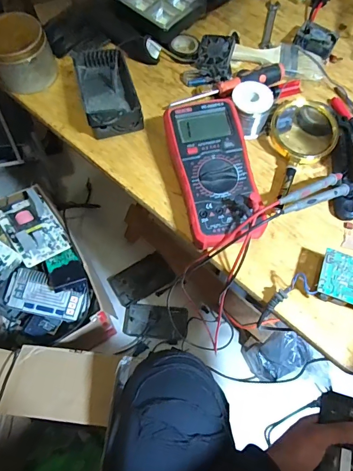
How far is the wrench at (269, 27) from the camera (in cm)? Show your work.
Edge pixels: (273, 0), (263, 49)
True span across the view ≈ 8.3 cm
Apparent span = sqrt((273 - 263)^2 + (49 - 0)^2) = 50 px
Focal length ≈ 360 px
Distance from the camera = focal length * true span / apparent span = 360 * 8.3 / 50 = 59.8 cm
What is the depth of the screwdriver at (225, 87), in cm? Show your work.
Edge pixels: (169, 103), (284, 74)
True span across the view ≈ 16.7 cm
Apparent span = sqrt((284 - 169)^2 + (103 - 74)^2) = 119 px
Distance from the camera = focal length * true span / apparent span = 360 * 16.7 / 119 = 50.5 cm
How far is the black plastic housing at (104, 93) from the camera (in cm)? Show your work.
Edge pixels: (98, 48), (118, 135)
True span across the view ≈ 12.2 cm
Apparent span = sqrt((118 - 98)^2 + (135 - 48)^2) = 89 px
Distance from the camera = focal length * true span / apparent span = 360 * 12.2 / 89 = 49.3 cm
